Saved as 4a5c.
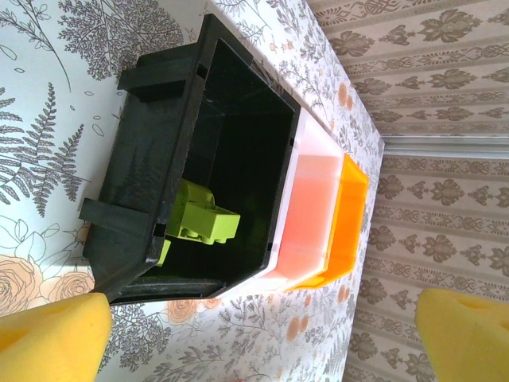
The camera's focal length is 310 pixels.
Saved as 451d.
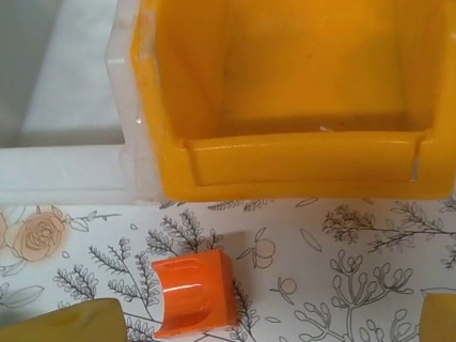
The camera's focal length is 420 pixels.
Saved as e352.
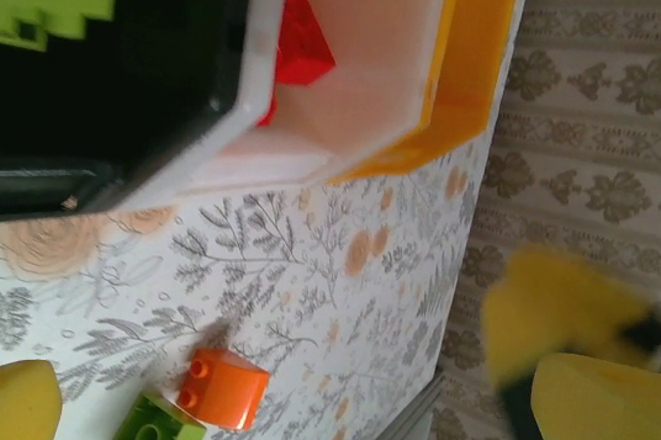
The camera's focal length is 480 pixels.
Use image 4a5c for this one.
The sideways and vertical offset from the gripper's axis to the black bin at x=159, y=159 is 2 inches left and 0 inches up.
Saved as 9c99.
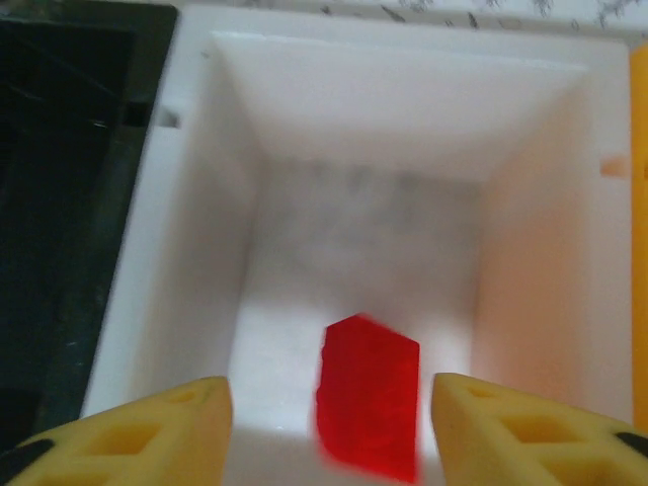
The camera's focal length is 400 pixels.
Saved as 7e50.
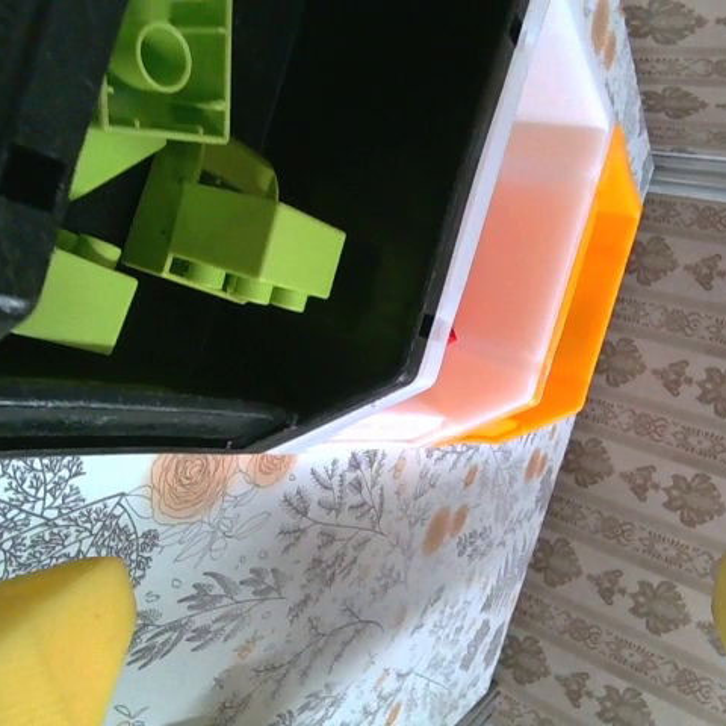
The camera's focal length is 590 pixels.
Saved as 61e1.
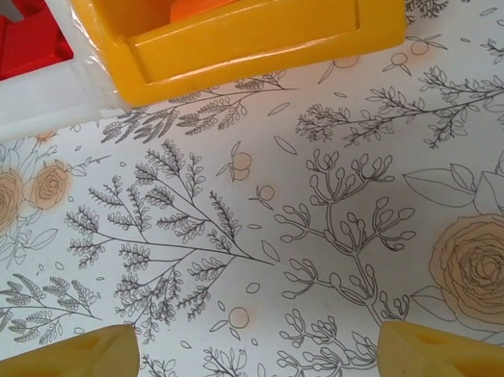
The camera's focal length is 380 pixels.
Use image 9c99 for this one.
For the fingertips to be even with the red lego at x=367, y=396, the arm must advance 1 inch.
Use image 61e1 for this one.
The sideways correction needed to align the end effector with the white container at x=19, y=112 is 4 inches left.
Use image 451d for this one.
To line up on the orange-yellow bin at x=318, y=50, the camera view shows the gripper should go up.
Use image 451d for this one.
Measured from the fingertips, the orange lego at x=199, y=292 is 4 inches away.
